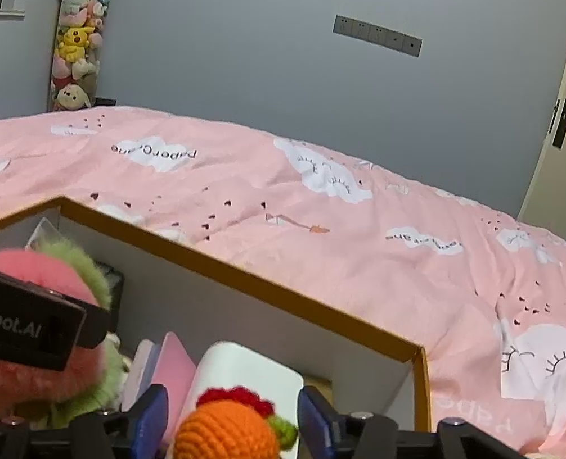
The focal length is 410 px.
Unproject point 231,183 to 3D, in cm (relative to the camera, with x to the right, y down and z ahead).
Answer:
(-8.3, -7.5, 68.5)

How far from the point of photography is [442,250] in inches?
27.82

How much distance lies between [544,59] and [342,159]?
4.817 feet

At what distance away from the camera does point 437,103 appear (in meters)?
1.93

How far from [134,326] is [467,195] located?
2.04m

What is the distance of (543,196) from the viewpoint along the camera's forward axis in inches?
73.91

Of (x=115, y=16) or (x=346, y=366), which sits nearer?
(x=346, y=366)

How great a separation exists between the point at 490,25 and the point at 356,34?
0.69 m

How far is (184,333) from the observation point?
11.82 inches

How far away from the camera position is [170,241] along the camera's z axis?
0.28 meters

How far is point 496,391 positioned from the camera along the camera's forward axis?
0.34 metres

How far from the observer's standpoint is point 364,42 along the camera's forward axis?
1.90 m

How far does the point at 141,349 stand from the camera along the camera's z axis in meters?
0.23

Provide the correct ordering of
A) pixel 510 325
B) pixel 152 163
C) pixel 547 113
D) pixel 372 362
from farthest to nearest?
pixel 547 113 > pixel 152 163 > pixel 510 325 > pixel 372 362

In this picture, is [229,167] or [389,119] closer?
[229,167]

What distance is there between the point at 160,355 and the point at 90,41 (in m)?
2.19

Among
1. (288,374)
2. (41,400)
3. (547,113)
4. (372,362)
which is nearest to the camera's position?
(41,400)

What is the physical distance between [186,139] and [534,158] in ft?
6.04

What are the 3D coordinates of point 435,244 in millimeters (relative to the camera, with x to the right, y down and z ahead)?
(277, 20, 734)

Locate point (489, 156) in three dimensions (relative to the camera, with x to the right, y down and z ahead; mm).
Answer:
(1050, -400, 1945)

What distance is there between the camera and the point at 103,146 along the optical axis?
0.73 m

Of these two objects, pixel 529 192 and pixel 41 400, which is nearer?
pixel 41 400

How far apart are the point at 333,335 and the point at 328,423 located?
0.602 feet
